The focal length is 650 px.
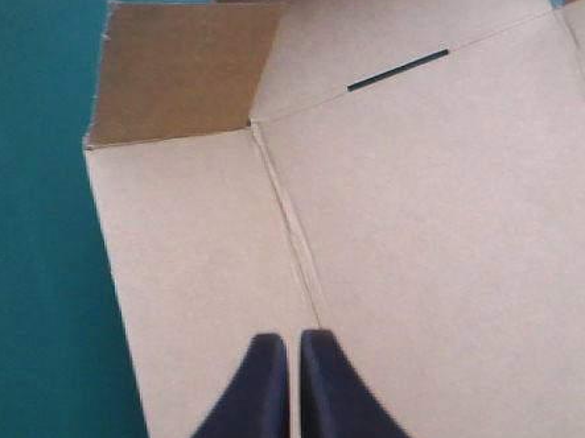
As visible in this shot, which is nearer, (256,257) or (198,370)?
(198,370)

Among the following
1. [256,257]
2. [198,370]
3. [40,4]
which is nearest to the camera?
[198,370]

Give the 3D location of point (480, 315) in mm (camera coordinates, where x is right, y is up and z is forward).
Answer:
(98, -51, 346)

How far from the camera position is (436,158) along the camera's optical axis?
365mm

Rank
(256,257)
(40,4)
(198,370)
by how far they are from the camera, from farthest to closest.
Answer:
(40,4) → (256,257) → (198,370)

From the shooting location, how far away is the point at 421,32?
0.382m

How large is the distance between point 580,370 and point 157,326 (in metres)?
0.211

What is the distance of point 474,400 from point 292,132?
0.178 meters

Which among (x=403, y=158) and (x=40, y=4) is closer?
(x=403, y=158)

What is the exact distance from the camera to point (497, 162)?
1.175 feet

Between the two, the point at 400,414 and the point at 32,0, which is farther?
the point at 32,0

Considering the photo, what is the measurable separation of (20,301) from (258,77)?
198 mm

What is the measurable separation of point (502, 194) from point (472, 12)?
4.30 inches

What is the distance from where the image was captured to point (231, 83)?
349 mm

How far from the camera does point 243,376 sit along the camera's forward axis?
0.099 m

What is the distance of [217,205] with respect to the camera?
35.9 cm

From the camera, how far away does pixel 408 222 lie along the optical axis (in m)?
0.361

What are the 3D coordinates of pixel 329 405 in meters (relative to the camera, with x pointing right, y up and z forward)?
(0.005, -0.025, 0.089)

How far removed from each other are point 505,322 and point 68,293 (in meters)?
0.249

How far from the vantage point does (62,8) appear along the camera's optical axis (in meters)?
0.434

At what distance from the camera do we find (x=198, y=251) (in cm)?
34.2

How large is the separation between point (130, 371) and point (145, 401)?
0.077 meters

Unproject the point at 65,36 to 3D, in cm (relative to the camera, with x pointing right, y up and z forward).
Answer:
(-15.0, 12.1, 42.9)
